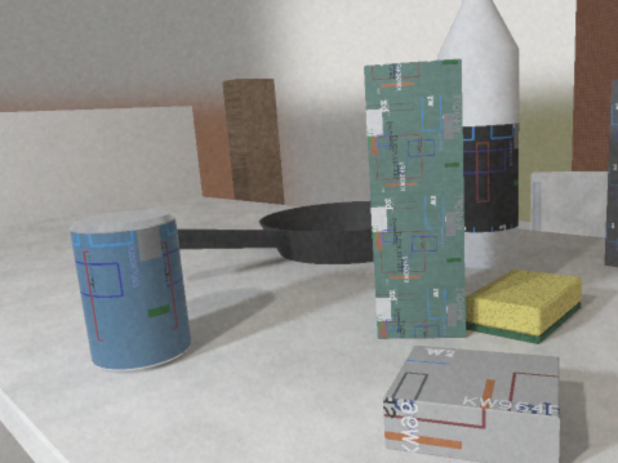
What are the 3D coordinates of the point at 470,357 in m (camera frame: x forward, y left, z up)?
(0.329, -0.095, -0.074)

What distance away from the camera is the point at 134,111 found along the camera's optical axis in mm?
1366

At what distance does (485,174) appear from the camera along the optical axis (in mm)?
606

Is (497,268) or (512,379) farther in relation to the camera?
(497,268)

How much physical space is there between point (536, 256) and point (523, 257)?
1.6 cm

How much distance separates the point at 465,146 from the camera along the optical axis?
1.994ft

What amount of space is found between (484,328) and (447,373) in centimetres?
14.0

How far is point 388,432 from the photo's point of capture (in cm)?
29.4

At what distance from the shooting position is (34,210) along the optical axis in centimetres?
124.5

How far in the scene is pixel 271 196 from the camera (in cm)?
231.8

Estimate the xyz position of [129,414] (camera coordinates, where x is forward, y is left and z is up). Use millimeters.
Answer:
(360, 111, -114)

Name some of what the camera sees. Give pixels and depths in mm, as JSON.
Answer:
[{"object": "can", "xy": [132, 289], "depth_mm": 408}, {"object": "box", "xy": [476, 406], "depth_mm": 273}, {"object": "sponge", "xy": [524, 305], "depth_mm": 416}, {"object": "bottle", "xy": [487, 124], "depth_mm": 596}]

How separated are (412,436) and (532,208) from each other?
173.3 centimetres

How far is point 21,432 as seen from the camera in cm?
38.2

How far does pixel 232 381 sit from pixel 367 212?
0.52m

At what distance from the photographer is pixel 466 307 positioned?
1.462 feet
